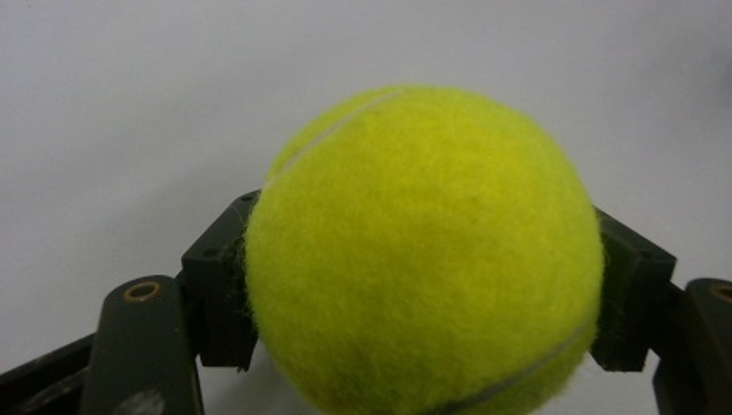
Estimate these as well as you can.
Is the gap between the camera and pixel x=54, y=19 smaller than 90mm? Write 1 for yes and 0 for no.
0

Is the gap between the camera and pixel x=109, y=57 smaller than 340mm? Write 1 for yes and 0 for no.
1

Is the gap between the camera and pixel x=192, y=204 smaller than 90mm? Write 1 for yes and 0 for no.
0

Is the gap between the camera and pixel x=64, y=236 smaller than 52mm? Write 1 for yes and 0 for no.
0

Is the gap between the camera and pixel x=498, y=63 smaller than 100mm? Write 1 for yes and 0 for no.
0

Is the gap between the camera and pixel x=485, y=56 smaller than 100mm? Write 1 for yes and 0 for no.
0

